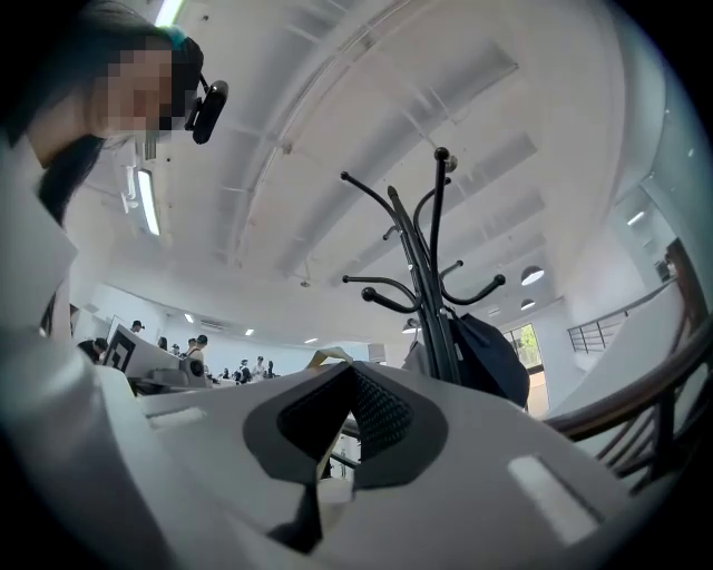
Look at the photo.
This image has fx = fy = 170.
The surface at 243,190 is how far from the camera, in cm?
199.6cm
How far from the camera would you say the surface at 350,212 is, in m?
2.669m
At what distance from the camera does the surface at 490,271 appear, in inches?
155.0in
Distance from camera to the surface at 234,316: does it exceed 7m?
No
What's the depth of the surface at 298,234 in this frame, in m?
3.057m
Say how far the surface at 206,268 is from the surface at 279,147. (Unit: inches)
116.9in
